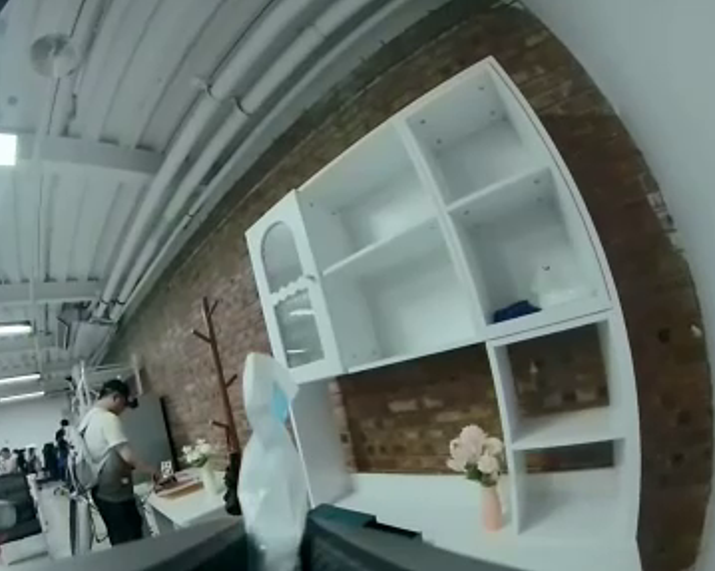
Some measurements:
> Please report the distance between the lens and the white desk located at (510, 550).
It's 21.1 in away.
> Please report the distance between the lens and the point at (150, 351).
It's 99.6 in away.
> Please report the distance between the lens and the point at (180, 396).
It's 84.2 in away.
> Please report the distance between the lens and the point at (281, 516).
It's 3.1 in away.
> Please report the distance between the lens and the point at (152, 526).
It's 53.5 in away.
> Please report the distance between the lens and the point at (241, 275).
It's 67.4 in away.
